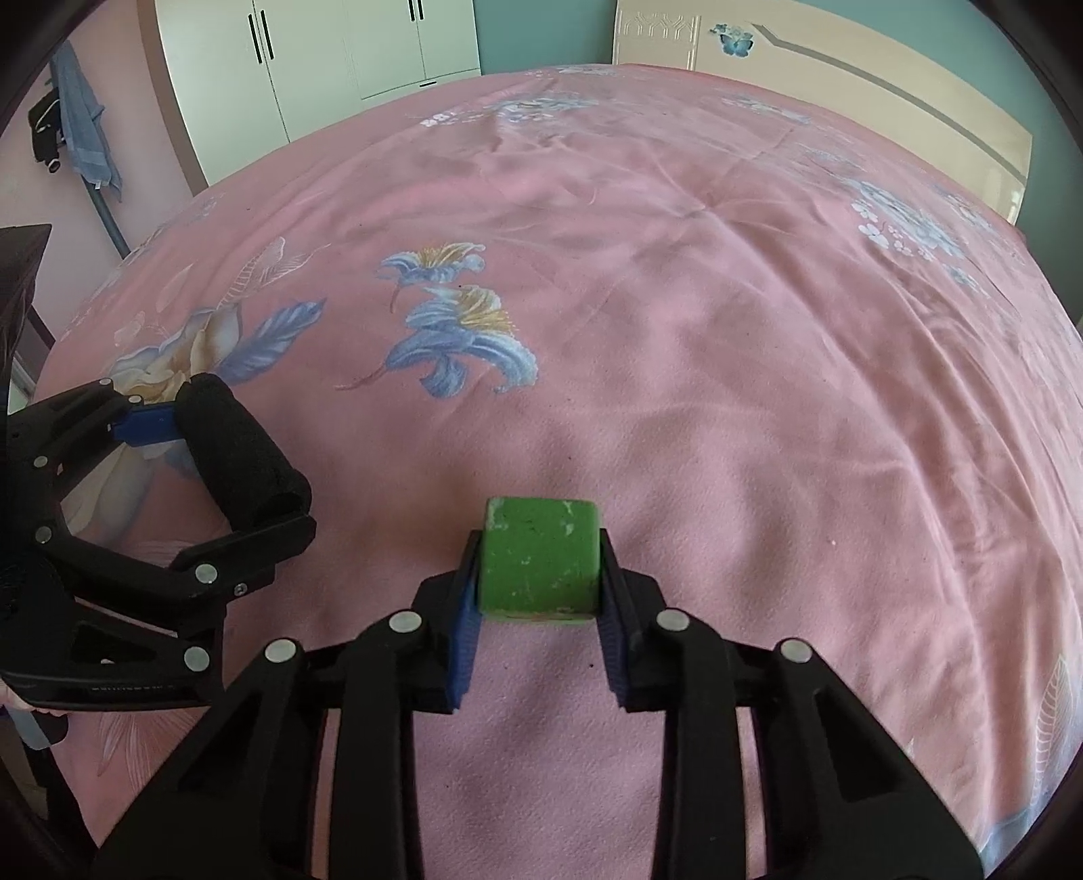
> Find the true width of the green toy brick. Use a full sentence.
The real-world width of the green toy brick is close to 1.1 inches.
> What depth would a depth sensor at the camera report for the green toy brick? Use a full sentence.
From the viewpoint of this photo, the green toy brick is 3.9 inches away.
